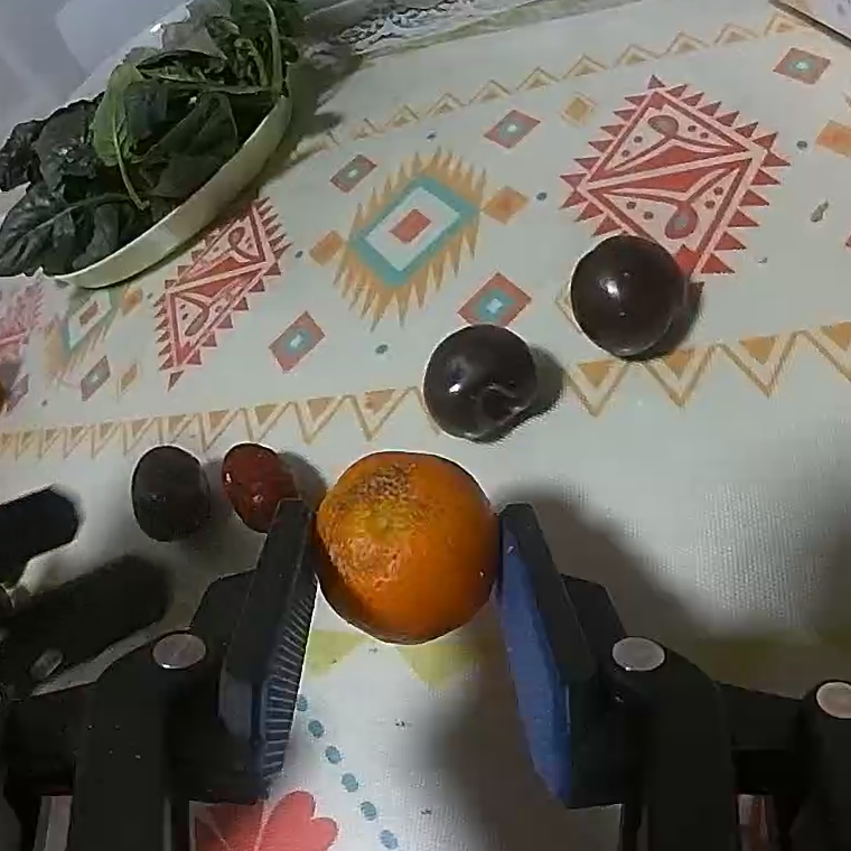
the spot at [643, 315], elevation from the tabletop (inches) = 0.6
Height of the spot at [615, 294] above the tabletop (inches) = 0.8
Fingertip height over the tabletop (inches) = 1.2
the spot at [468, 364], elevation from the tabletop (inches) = 0.9
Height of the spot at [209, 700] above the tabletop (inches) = 3.0
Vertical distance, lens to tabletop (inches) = 5.5
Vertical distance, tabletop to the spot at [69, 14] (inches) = 4.1
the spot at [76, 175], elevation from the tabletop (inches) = 2.1
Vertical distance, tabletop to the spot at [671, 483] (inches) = 0.0
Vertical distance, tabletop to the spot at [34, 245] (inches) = 1.7
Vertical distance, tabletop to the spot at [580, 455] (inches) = 0.0
